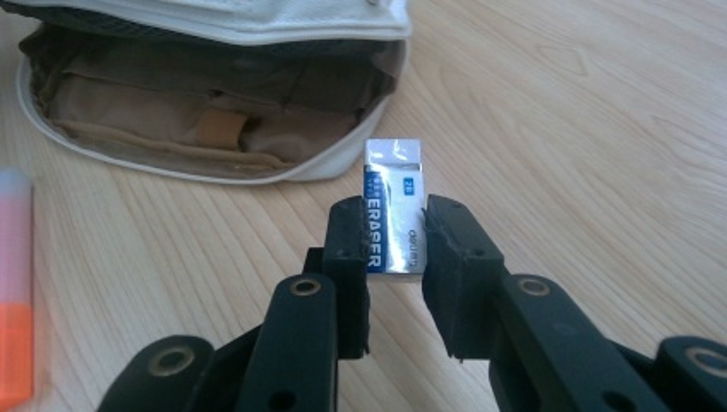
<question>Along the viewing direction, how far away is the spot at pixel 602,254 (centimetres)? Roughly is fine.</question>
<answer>15 centimeters</answer>
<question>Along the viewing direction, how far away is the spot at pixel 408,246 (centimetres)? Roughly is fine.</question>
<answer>9 centimeters</answer>
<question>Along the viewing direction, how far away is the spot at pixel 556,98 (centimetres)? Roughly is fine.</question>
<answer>19 centimeters</answer>
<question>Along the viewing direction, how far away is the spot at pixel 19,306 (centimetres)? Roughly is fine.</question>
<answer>16 centimeters</answer>
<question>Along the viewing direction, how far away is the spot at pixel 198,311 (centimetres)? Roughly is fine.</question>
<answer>16 centimeters</answer>
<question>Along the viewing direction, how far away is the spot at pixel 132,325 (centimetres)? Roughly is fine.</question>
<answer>16 centimeters</answer>
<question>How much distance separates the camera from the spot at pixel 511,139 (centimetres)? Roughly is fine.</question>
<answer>18 centimeters</answer>
